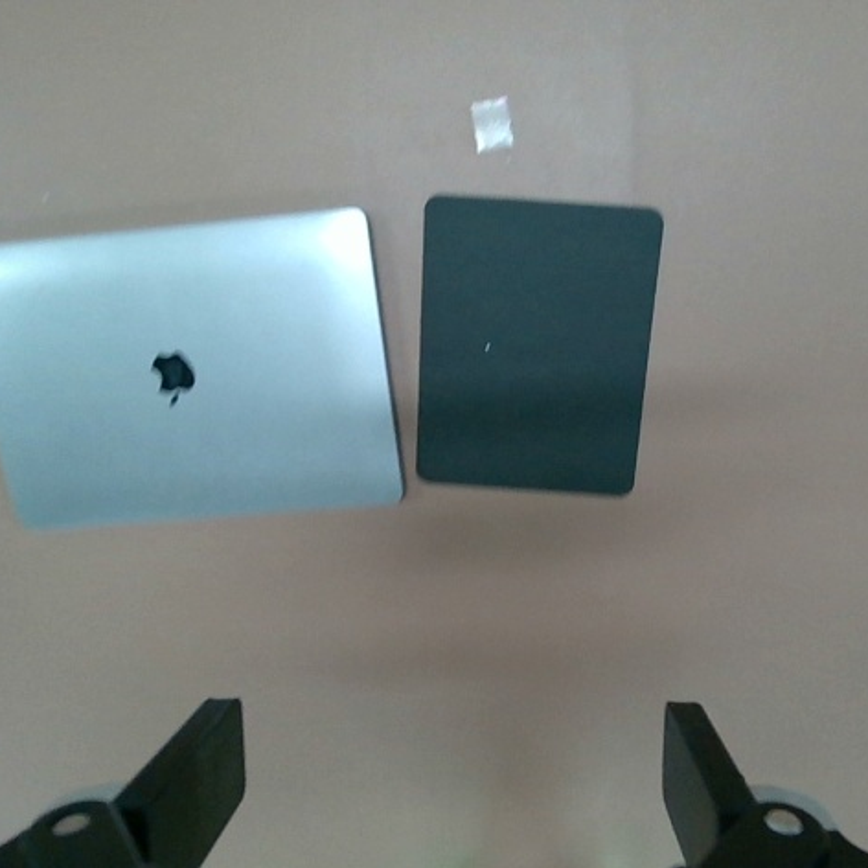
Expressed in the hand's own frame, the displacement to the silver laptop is twenty-two centimetres left, nine centimetres up and thirty-five centimetres forward.
